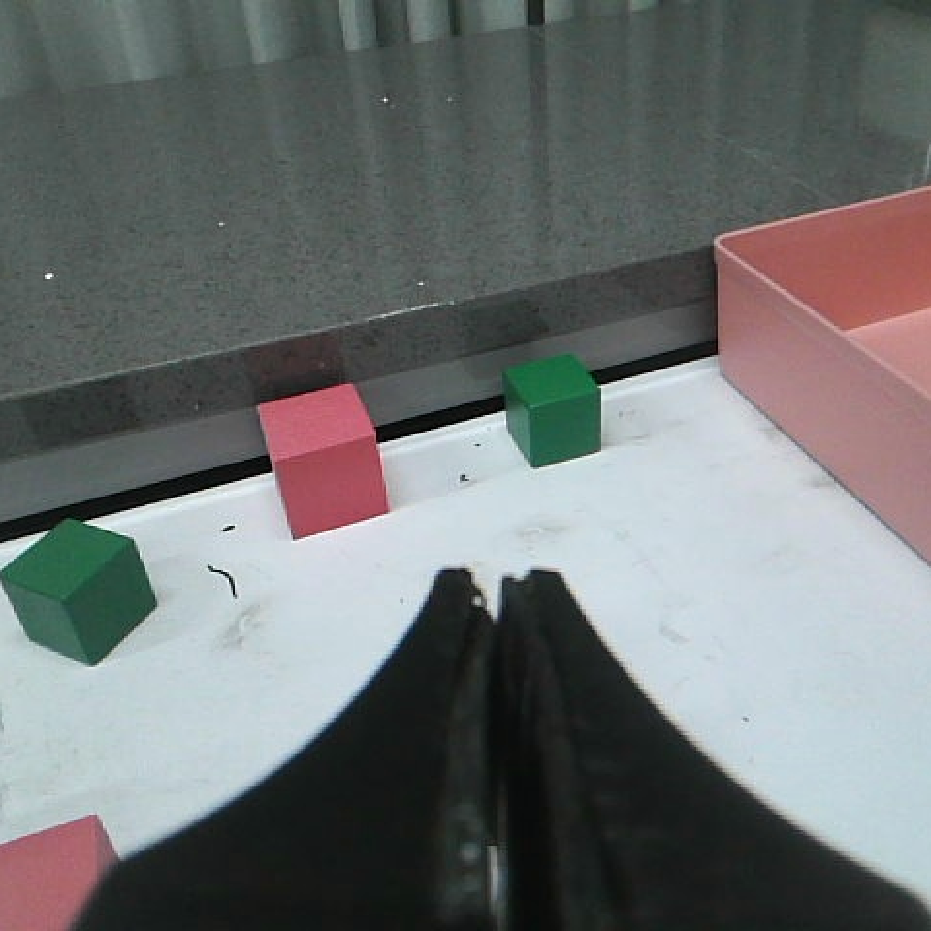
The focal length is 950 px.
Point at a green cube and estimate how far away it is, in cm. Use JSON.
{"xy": [78, 592], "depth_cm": 47.2}
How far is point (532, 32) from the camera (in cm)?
114.6
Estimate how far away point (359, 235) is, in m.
0.68
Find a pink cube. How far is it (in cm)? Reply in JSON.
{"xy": [321, 431], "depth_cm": 54.5}
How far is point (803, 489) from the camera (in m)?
0.57
